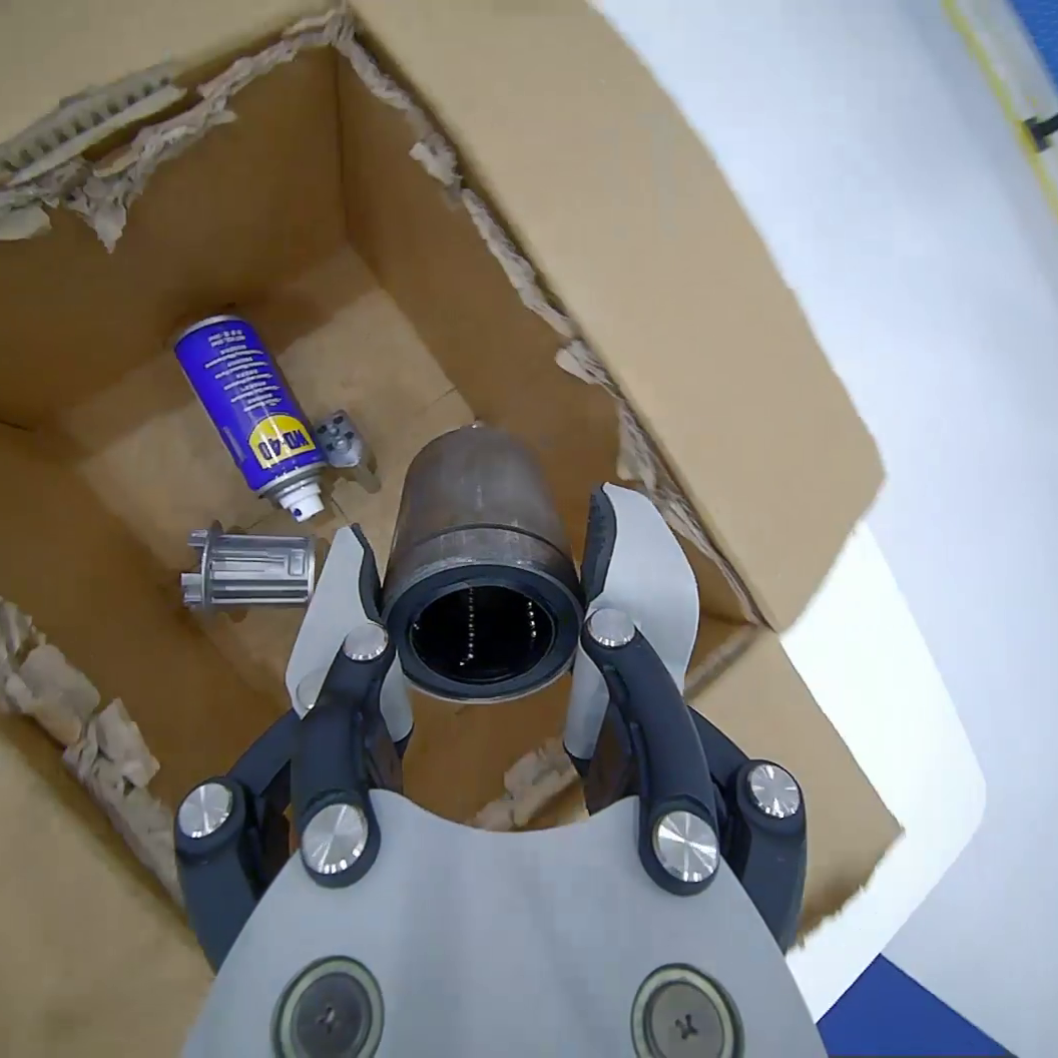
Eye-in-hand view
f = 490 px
Estimate the blue spray can's real width, not how big it looks in the image.
1: 4.3 cm 2: 2.6 cm 3: 6.9 cm 4: 1.6 cm
1
Report the depth value at the small grey block.
1: 29.7 cm 2: 15.9 cm 3: 8.5 cm
1
What's the overall length of the blue spray can?
1: 5.8 cm 2: 12.0 cm 3: 8.3 cm 4: 4.0 cm
2
